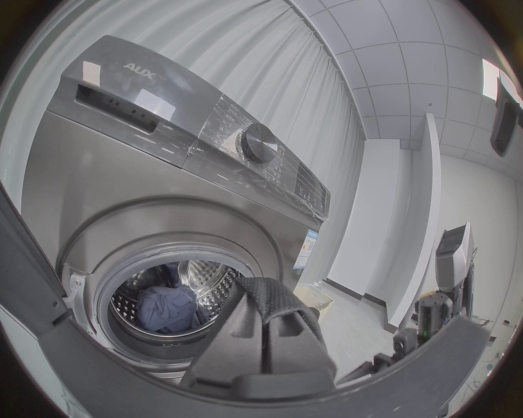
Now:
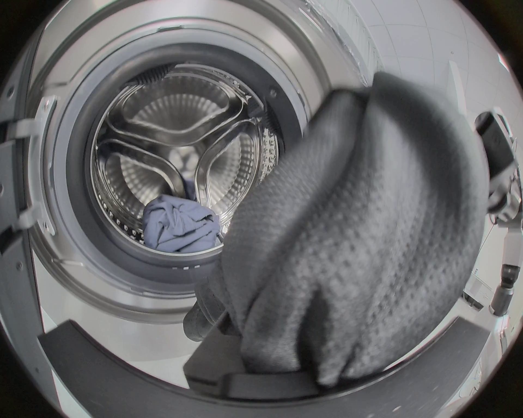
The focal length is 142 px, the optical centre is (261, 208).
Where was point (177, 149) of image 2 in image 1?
hidden
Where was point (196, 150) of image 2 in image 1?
hidden
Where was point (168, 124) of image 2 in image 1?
hidden
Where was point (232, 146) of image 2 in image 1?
hidden
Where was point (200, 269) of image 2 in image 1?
[182, 347]
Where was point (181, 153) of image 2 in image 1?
hidden
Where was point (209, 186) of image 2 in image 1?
[189, 272]
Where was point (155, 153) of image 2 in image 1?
hidden
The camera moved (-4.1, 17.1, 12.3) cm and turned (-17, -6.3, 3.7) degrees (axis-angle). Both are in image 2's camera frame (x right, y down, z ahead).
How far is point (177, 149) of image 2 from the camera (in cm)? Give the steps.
In image 1: hidden, so can't triangulate
Depth by eye ≈ 32.3 cm
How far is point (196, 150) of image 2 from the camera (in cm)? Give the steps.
In image 1: hidden, so can't triangulate
Depth by eye ≈ 34.8 cm
